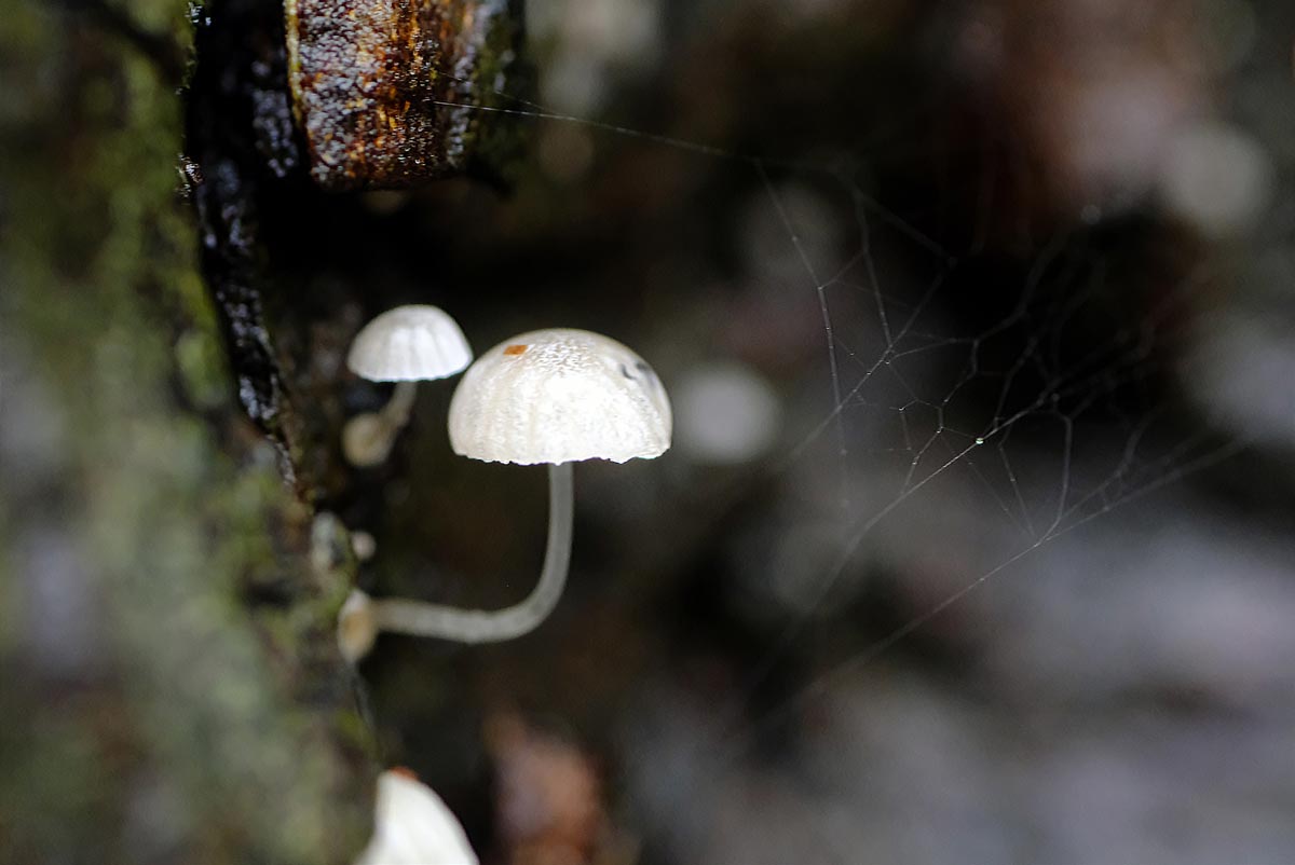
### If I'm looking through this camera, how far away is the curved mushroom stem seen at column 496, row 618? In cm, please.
It's 4.7 centimetres away.

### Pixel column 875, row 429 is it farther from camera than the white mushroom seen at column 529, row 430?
yes

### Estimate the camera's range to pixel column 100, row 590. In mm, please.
Close to 28 millimetres.

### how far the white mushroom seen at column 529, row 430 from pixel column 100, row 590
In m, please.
Best guess: 0.016 metres.

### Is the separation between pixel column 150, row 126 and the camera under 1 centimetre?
no

